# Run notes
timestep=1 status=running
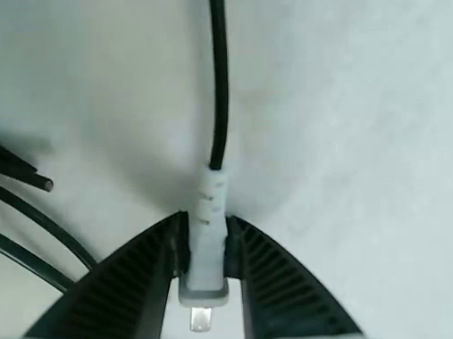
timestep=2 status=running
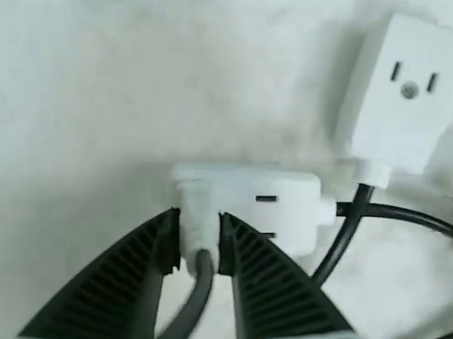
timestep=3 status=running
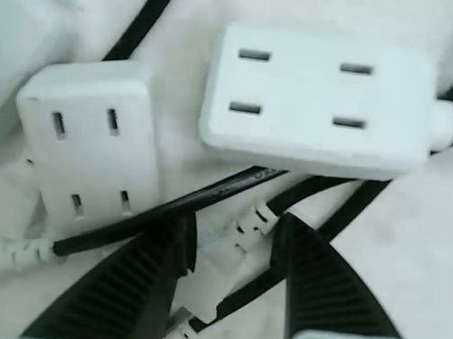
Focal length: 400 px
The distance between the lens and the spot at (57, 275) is 13.7cm.
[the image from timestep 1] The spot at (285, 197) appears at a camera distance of 12.3cm.
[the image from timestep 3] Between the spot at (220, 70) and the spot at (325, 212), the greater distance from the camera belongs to the spot at (325, 212).
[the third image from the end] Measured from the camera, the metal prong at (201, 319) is 13.1cm away.
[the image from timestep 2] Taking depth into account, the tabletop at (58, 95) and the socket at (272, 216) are 9.4cm apart.
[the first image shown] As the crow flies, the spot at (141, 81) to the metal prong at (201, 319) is 7.8cm.
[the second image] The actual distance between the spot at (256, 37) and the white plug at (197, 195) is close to 7.0cm.
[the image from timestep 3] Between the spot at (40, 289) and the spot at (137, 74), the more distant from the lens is the spot at (40, 289).
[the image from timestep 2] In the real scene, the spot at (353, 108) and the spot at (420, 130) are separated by 2.4cm, point to point.
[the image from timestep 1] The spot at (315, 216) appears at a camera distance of 12.6cm.
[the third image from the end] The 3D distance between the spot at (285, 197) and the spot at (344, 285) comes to 4.2cm.
